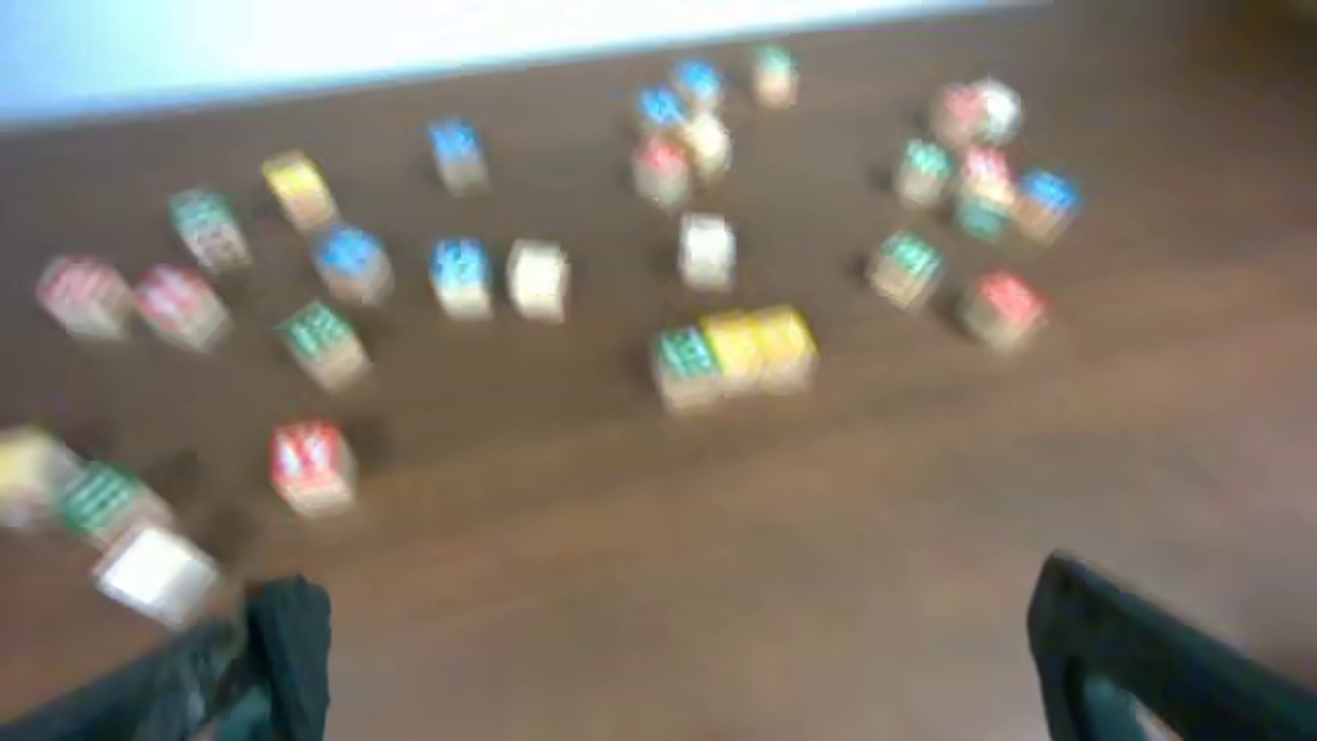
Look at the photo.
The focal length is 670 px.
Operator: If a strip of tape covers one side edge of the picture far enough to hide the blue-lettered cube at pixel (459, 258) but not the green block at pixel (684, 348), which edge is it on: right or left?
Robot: Left
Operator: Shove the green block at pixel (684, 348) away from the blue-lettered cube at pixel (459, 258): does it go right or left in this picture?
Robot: Right
